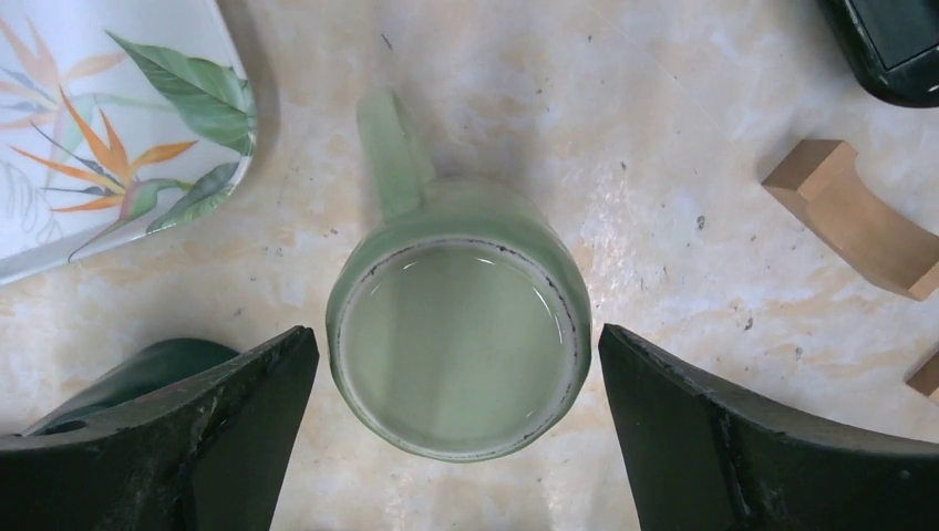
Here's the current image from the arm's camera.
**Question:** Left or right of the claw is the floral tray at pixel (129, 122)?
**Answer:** left

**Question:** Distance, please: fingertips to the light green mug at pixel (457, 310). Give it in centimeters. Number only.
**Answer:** 2.0

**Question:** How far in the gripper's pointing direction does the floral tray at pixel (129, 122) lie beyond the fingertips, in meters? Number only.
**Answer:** 0.100

